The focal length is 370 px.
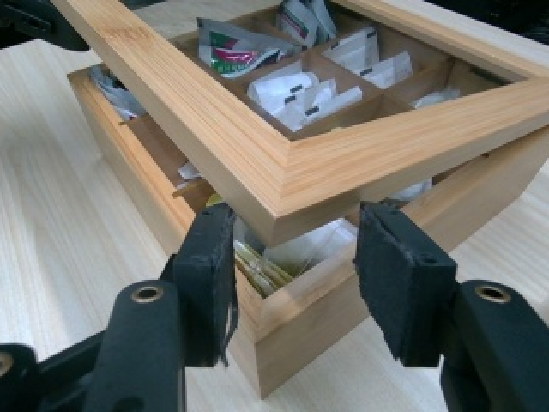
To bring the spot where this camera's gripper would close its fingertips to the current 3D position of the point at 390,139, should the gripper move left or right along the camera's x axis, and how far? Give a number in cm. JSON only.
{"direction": "right", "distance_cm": 3.7}

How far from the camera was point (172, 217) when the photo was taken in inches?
6.52

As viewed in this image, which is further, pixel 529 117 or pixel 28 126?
pixel 28 126

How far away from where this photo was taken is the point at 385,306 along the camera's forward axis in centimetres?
8.4

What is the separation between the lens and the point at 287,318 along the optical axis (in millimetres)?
135

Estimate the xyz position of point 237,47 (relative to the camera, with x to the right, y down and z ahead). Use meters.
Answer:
(-0.027, -0.117, 0.273)

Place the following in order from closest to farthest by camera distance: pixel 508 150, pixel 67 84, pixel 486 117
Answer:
pixel 486 117, pixel 508 150, pixel 67 84

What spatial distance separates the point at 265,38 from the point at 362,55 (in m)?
0.077

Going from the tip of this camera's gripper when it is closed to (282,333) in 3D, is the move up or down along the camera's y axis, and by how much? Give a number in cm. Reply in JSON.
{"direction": "down", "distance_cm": 4.1}

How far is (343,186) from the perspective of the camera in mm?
102

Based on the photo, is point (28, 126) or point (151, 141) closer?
point (151, 141)

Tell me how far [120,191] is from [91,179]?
0.030 metres

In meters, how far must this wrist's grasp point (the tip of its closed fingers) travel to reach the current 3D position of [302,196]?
0.020

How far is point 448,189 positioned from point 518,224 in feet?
0.389

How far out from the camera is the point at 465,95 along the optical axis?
0.257m

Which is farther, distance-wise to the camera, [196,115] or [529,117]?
[529,117]

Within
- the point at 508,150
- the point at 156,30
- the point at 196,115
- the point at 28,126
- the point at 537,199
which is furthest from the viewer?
the point at 156,30

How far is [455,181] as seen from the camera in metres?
0.179

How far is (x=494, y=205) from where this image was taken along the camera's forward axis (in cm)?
23.5

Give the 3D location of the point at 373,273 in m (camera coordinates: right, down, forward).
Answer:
(0.023, 0.016, 0.089)

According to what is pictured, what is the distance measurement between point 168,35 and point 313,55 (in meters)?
0.265

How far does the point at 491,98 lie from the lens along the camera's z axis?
0.622 ft

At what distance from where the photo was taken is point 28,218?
261 mm

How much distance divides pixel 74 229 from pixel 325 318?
0.189m

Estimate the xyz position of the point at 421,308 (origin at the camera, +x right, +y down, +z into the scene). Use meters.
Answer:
(0.028, 0.020, 0.073)

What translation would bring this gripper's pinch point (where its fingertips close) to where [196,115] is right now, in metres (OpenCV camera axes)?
(-0.032, -0.037, 0.015)

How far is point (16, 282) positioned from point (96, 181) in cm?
9.2
